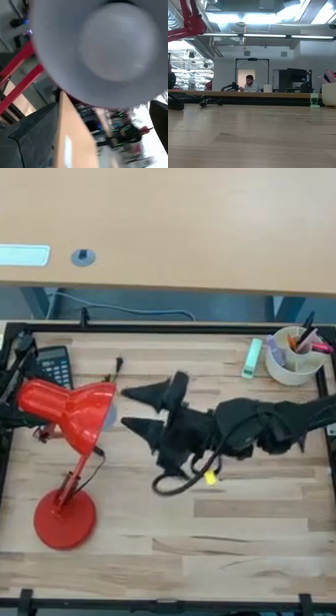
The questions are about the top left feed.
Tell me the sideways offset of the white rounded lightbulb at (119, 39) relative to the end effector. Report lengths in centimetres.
1.7 cm to the right.

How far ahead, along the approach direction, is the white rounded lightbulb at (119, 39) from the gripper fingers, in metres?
0.044 m.

